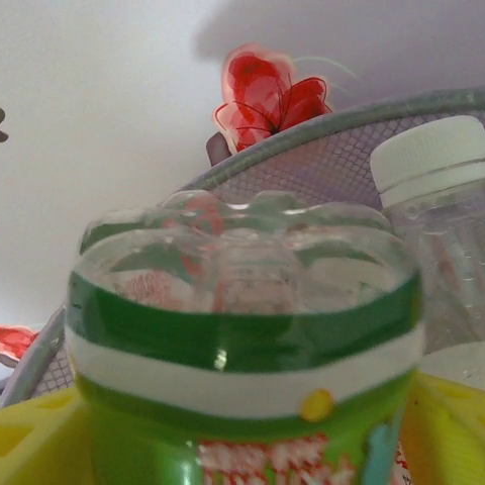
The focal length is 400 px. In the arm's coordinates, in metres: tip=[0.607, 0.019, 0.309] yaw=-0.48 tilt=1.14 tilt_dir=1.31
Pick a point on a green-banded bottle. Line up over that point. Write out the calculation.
Green-banded bottle: pixel (245, 333)
Spot straight below the gripper: (254, 397)
Offset right in the image ≈ 0.010 m (measured in the arm's xy plane; from this camera angle, the point appears left of the landing spot)
Offset up in the image ≈ 0.004 m
Image right, in the arm's axes = (cos(yaw), sin(yaw)) = (cos(-0.48), sin(-0.48)) = (0.887, -0.462)
Image up, in the arm's axes = (-sin(yaw), cos(yaw)) = (0.462, 0.887)
Move = offset right × image right + offset up × image up = 0.010 × (0.887, -0.462) + 0.004 × (0.462, 0.887) = (0.011, -0.001) m
New position = tip + move = (0.607, 0.019) + (0.011, -0.001) = (0.618, 0.018) m
Length of the move = √(0.011² + (-0.001)²) = 0.011 m
Lined up before the move (within 0.02 m)? 0.011 < 0.02, so yes
